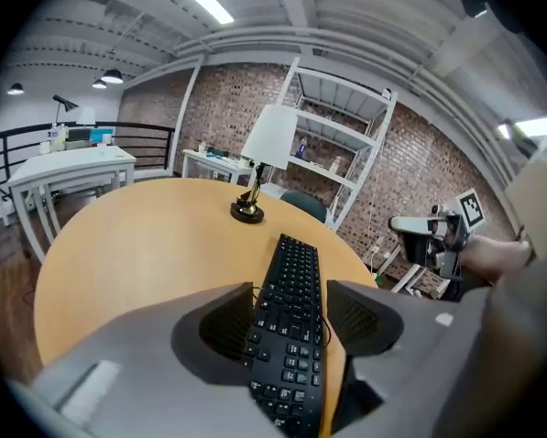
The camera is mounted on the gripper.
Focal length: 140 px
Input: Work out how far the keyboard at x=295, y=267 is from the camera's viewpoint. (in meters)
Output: About 0.33 m.
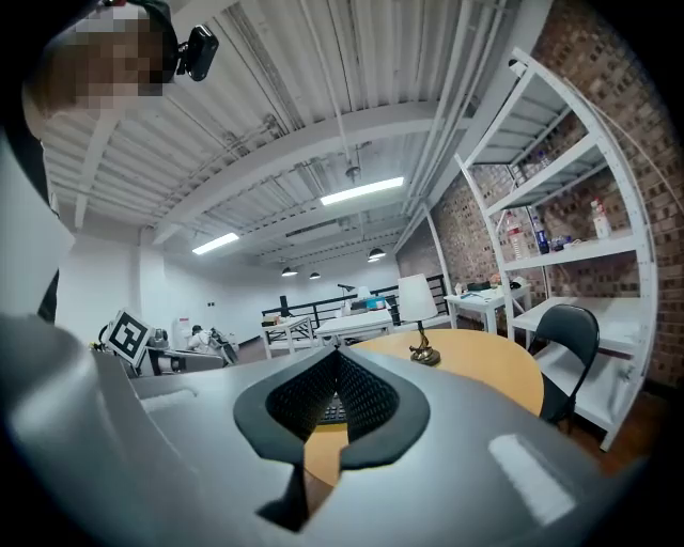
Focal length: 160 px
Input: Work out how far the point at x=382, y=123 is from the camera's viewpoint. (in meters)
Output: About 1.31 m.
